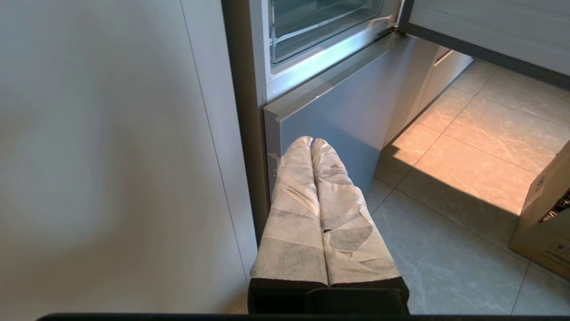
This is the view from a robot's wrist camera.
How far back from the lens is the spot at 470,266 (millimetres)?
~1174 mm
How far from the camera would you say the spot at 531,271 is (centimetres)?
~116.0 cm
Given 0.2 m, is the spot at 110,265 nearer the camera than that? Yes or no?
no
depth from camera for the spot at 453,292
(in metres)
~1.100 m
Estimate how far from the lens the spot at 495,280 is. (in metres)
~1.134 m
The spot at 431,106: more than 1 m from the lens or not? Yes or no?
yes
